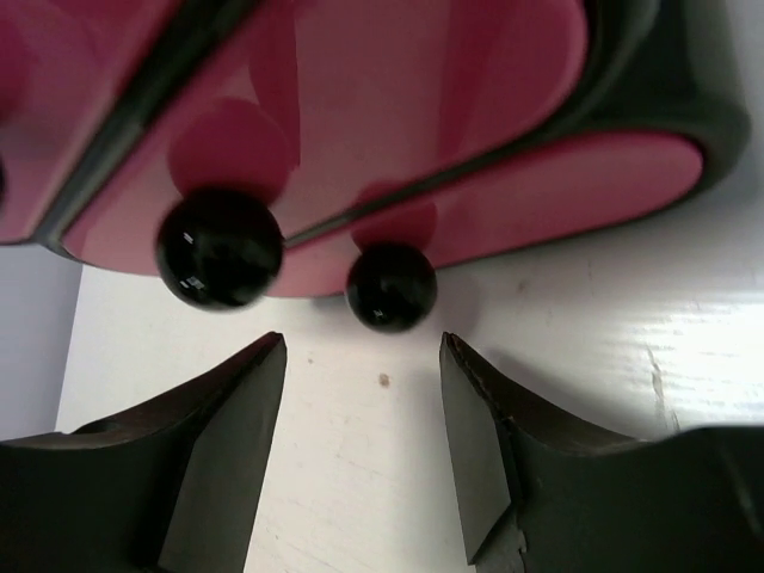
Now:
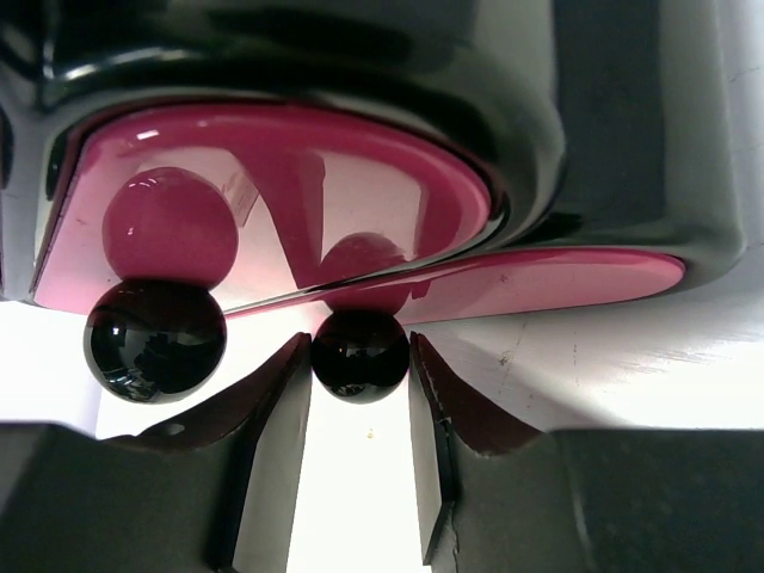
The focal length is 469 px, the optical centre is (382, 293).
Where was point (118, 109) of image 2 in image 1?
out of view
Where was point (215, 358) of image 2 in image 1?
[276, 267]
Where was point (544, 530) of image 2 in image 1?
on the gripper
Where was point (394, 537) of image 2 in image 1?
[416, 471]
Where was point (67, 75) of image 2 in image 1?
out of view
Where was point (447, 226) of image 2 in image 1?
[536, 89]
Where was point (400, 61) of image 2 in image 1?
out of view
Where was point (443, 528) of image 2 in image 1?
on the gripper
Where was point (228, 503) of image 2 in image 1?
on the gripper
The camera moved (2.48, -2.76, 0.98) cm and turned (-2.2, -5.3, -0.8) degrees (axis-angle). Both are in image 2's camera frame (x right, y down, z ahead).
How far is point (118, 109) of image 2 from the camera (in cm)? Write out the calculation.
In image 1: out of view, so can't triangulate
Depth by eye: about 4.4 cm
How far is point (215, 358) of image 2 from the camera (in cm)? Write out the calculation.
In image 1: (276, 267)
Lens distortion: small
Without the rotation = (276, 267) rotated by (2.2, 5.3, 0.8) degrees = (321, 248)
Shift in y = 248 - 358 = -110 px
Pixels from centre = 248 - 293 = -45 px
Depth = (focal length * move down - pixels from centre * move ahead) / shift = (469 * (-2.76) - (-45) * 0.98) / (-110) = (-1294.44 - (-44.1)) / (-110) = -1250.34 / (-110) = 11.4 cm
